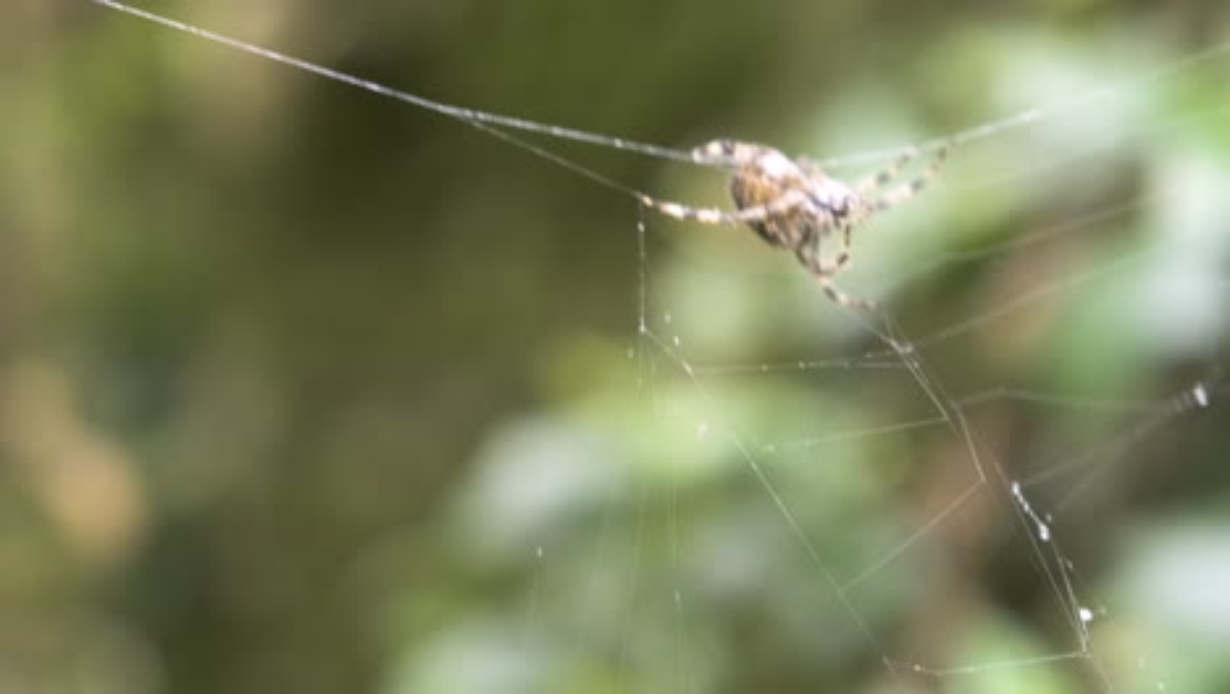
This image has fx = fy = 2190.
> Out of the spider and the spot at column 1228, row 174, which is closer in?
a: the spider
b: the spot at column 1228, row 174
b: the spot at column 1228, row 174
> Given 8 cm, is the spot at column 613, row 469 nearer the camera than that?
a: No
b: Yes
a: No
> What distance is the spot at column 1226, row 182 from the camera at?
a: 6 cm
b: 15 cm
c: 10 cm
d: 4 cm
b: 15 cm
> the camera and the spot at column 863, row 563 less than 35 cm apart?
a: No
b: Yes
b: Yes
